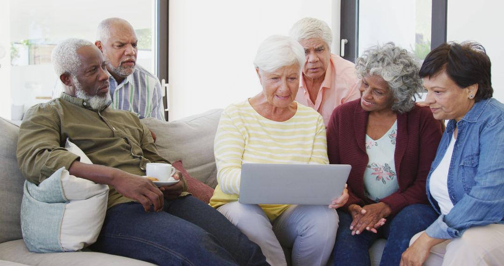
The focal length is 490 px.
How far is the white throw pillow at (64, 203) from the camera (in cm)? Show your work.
Opposite edges: (67, 139), (67, 252)
Physical size ~ 37.5 cm
Apparent size = 252 - 139 = 113 px
Distance from the camera = focal length * physical size / apparent size = 490 * 37.5 / 113 = 162.6 cm
